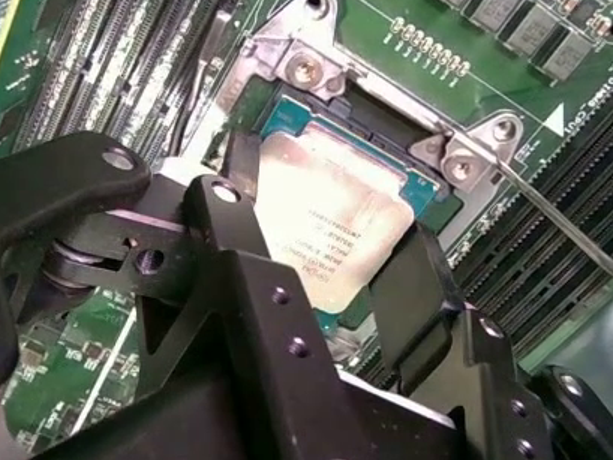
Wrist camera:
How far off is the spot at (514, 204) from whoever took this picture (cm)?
16.2cm
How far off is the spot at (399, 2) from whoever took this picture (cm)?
13.7cm
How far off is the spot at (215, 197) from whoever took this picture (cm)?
11.1cm
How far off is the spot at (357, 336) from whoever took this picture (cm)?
18.3cm
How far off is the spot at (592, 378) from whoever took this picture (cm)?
17.3cm
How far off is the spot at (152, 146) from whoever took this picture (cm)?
15.2cm
